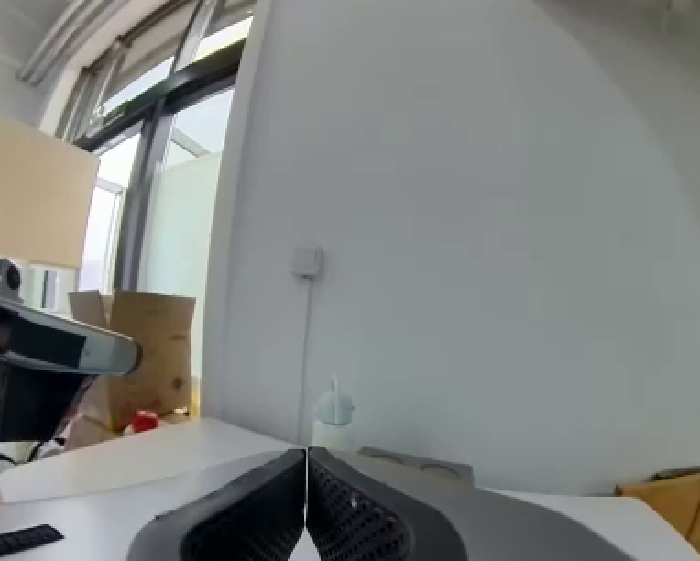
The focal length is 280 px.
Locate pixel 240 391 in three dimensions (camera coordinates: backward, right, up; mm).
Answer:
(-776, -338, -347)

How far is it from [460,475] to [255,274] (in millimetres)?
746

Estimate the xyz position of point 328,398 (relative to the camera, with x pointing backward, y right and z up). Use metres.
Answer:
(-0.492, -0.036, -0.223)

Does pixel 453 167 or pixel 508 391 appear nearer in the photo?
pixel 508 391

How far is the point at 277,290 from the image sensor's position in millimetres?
796

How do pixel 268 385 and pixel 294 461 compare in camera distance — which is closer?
pixel 294 461

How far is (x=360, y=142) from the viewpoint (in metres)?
0.80

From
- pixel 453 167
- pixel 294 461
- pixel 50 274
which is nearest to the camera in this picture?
pixel 294 461

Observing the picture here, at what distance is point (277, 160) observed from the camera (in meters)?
0.86

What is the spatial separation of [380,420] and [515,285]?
1.570 feet

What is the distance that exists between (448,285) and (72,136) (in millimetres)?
4045

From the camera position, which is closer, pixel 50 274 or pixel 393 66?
pixel 393 66

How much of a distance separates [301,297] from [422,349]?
1.165ft

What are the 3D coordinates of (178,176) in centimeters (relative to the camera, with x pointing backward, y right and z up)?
(-143.0, -99.4, 65.0)

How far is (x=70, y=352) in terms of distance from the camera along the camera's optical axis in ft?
0.33

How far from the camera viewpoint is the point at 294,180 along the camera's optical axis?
2.750 ft

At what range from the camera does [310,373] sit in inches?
28.85

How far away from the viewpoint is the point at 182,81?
145.1 cm

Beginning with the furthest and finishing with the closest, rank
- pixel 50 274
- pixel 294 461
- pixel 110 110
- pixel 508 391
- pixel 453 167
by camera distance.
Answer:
pixel 110 110
pixel 50 274
pixel 453 167
pixel 508 391
pixel 294 461

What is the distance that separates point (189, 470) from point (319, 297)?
53.2 centimetres

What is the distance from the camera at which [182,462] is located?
43.6 centimetres

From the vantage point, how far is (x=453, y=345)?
658 mm

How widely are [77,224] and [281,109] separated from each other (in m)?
1.21
